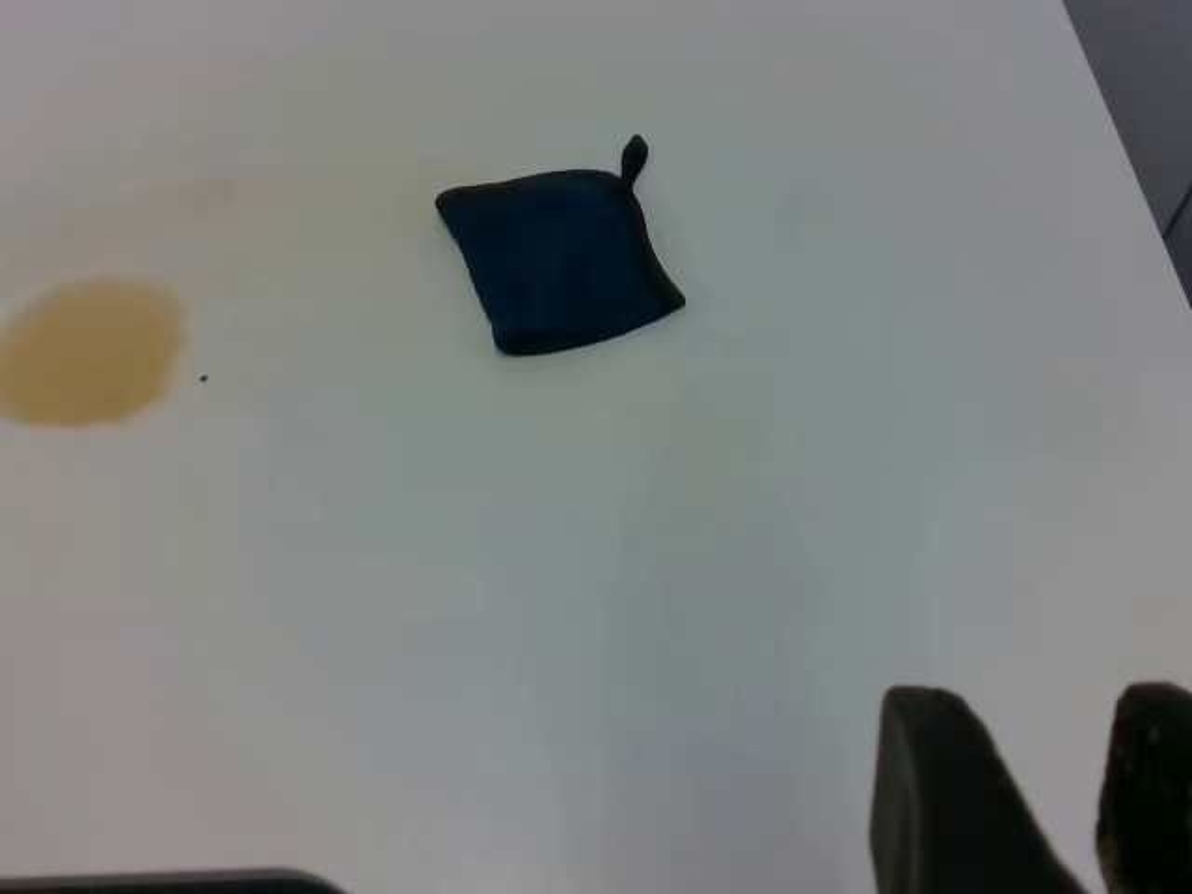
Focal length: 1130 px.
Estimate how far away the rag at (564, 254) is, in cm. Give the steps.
Actual span ~ 10.1 cm
Edges: (472, 281), (647, 230)
Span in the image = sqrt((647 - 472)**2 + (281 - 230)**2) = 182 px
Depth = focal length * actual span / span in the image = 1130 * 10.1 / 182 = 62.7 cm
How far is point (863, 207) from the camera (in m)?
0.641
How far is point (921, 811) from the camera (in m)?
0.097
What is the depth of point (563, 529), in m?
0.533
